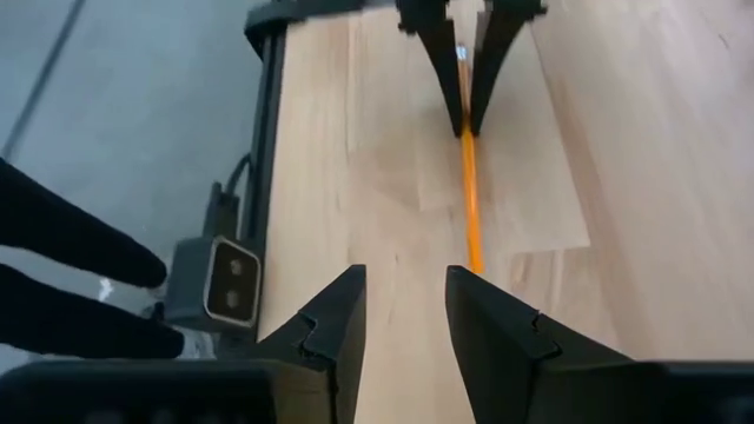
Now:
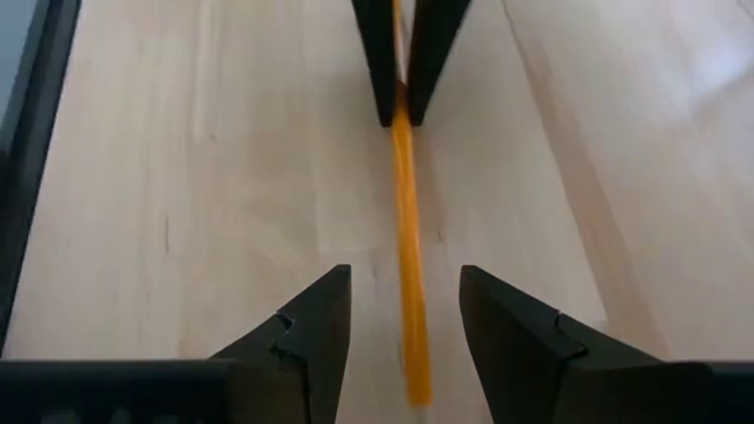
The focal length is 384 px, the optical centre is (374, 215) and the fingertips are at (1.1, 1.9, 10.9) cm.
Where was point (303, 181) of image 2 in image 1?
[410, 173]
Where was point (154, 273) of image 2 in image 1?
[334, 225]
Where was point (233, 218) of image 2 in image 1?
[372, 196]
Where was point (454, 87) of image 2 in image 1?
[501, 109]
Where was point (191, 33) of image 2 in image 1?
[343, 88]
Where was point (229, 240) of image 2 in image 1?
[371, 207]
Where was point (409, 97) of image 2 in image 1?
[471, 116]
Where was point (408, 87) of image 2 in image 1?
[470, 111]
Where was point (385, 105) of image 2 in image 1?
[456, 122]
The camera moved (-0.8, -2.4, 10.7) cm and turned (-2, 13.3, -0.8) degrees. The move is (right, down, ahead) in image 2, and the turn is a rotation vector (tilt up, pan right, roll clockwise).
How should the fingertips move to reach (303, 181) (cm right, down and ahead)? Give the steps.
In image 1: (410, 173)
Lens distortion: small
With the camera's turn undone = (410, 173) rotated by (2, -13.3, 0.8) degrees = (321, 159)
Parallax in y = 159 − 181 = -22 px
Pixels from centre = 159 − 215 = -56 px
Depth = (focal length × move down − pixels from centre × move ahead) ÷ parallax = (384 × (-2.4) − (-56) × 10.7) ÷ (-22) = (-921.6 − (-599.2)) ÷ (-22) = -322.4 ÷ (-22) = 14.7 cm
Right of the camera = (x − centre x) × depth ÷ focal length = (303 − 374) × 14.7 ÷ 384 = -2.7 cm
Down from the camera = (y − centre y) × depth ÷ focal length = (181 − 215) × 14.7 ÷ 384 = -1.3 cm
Offset = (right, down, depth) − fingertips = (-2.7, -1.3, 14.7) − (1.1, 1.9, 10.9) = (-3.8, -3.2, 3.8) cm
Between the fingers? no
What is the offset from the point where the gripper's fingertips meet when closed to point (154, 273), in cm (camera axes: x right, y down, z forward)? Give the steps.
In image 1: (334, 225)
Lens distortion: small
With the camera's turn undone = (334, 225) rotated by (2, -13.3, 0.8) degrees = (240, 210)
Parallax in x = 240 − 154 = 86 px
Pixels from centre = 240 − 374 = -134 px
Depth = (focal length × move right − pixels from centre × move ahead) ÷ parallax = (384 × (-0.8) − (-134) × 10.7) ÷ 86 = (-307.2 − (-1433.8)) ÷ 86 = 1126.6 ÷ 86 = 13.1 cm
Right of the camera = (x − centre x) × depth ÷ focal length = (154 − 374) × 13.1 ÷ 384 = -7.5 cm
Down from the camera = (y − centre y) × depth ÷ focal length = (273 − 215) × 13.1 ÷ 384 = 2.0 cm
Offset = (right, down, depth) − fingertips = (-7.5, 2.0, 13.1) − (1.1, 1.9, 10.9) = (-8.6, 0.1, 2.2) cm
Between the fingers? no
